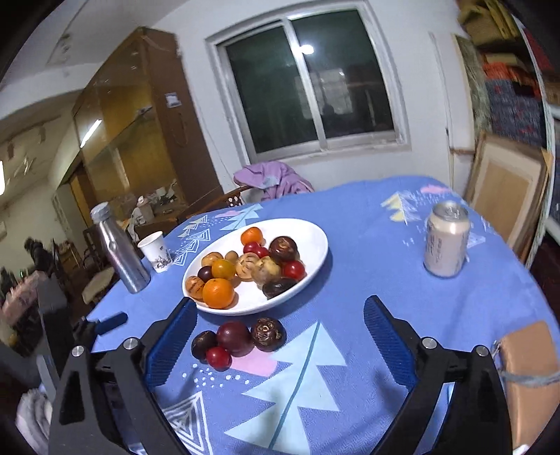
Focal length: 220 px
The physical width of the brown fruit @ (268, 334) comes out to 0.040 m.
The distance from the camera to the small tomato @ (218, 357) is 0.214 m.
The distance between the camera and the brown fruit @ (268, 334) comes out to 0.229 m.
